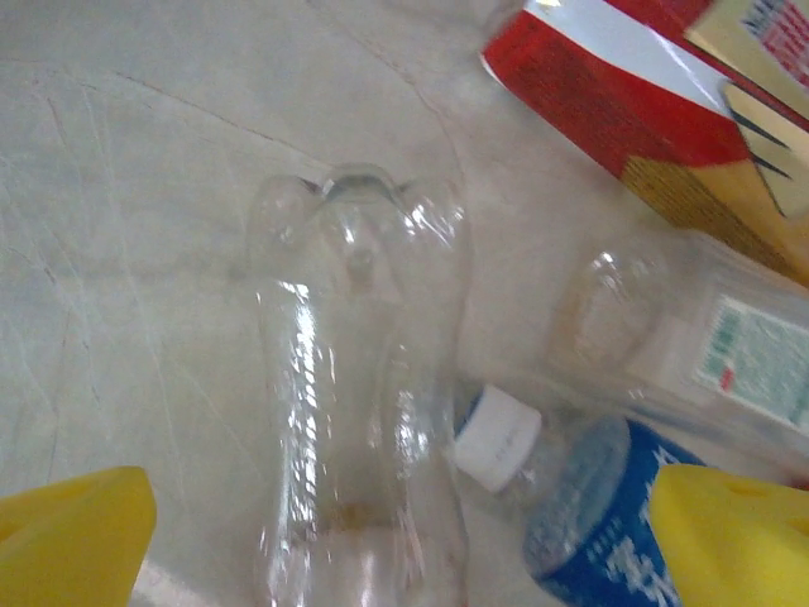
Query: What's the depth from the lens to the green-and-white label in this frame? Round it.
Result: 6in.
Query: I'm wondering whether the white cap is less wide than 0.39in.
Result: No.
